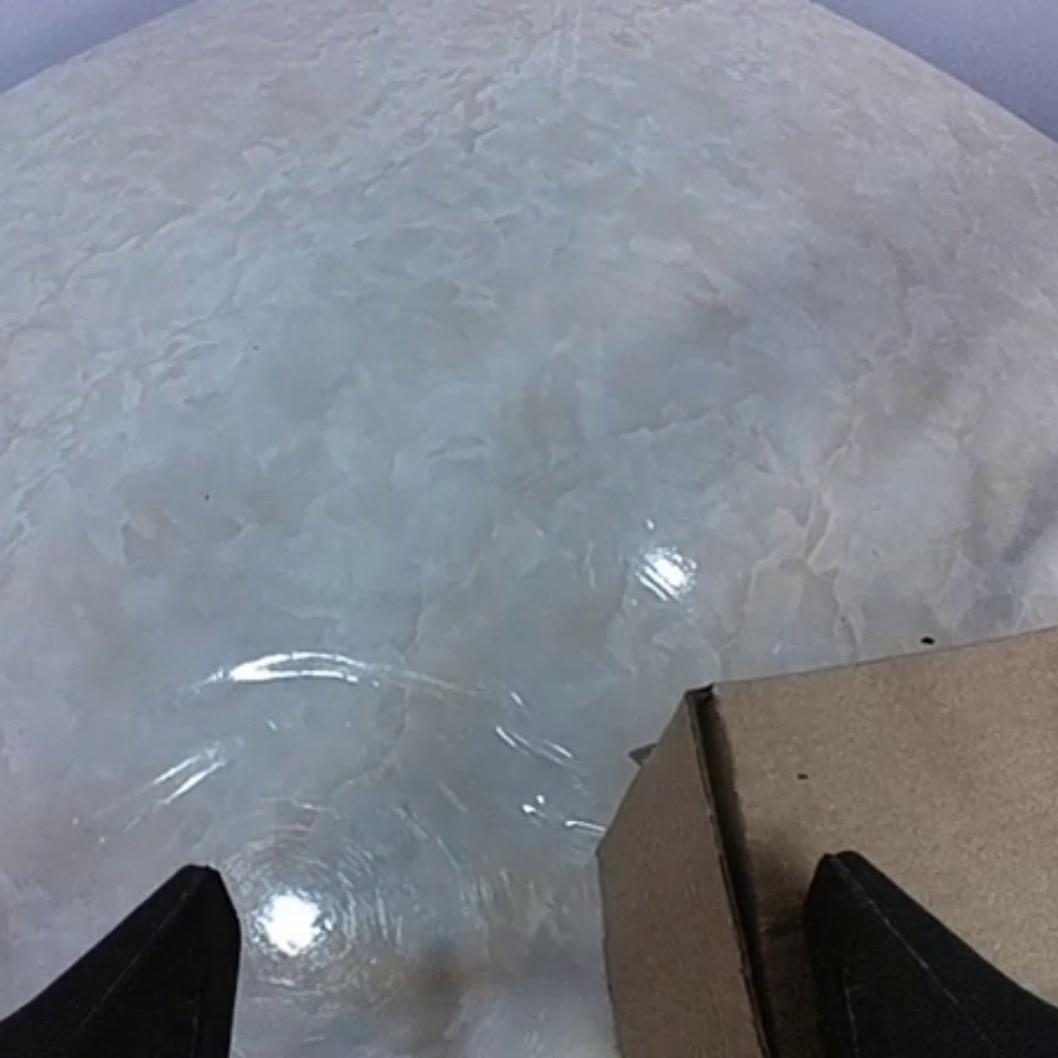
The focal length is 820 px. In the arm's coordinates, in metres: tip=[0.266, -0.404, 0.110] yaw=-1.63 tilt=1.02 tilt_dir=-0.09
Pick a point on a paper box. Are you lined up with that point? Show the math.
Paper box: at (970, 780)
Spot straight below the gripper: (499, 938)
Error right in the picture ≈ 0.068 m
Error up in the picture ≈ 0.012 m
Picture right, in the arm's axes = (cos(yaw), sin(yaw)) = (cos(-1.63), sin(-1.63)) = (-0.059, -0.998)
Picture up, in the arm's axes = (-sin(yaw), cos(yaw)) = (0.998, -0.059)
Move = error right × picture right + error up × picture up = 0.068 × (-0.059, -0.998) + 0.012 × (0.998, -0.059) = (0.008, -0.069) m
New position = tip + move = (0.266, -0.404) + (0.008, -0.069) = (0.274, -0.473) m
Distance to move = √(0.008² + (-0.069)²) = 0.069 m
Lined up (within 0.02 m)? 0.069 ≥ 0.02, so no
